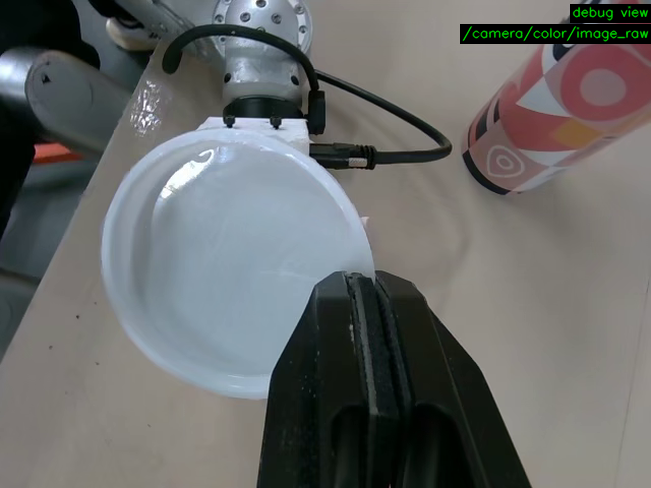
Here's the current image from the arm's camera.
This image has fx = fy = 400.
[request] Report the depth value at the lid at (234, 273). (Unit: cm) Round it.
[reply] 12 centimetres
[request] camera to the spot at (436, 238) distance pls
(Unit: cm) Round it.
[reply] 27 centimetres
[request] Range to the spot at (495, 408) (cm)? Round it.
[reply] 6 centimetres
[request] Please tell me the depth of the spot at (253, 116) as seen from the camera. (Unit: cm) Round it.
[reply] 23 centimetres
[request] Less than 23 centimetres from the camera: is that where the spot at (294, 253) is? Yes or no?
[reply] yes
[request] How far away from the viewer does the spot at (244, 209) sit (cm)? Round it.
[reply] 12 centimetres
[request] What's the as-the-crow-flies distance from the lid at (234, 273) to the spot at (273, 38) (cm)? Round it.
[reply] 16 centimetres
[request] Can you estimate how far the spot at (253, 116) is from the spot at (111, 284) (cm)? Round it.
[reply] 15 centimetres
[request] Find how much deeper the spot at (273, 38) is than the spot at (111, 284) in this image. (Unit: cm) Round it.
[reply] 11 centimetres
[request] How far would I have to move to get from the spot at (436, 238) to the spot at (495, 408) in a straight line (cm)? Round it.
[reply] 21 centimetres
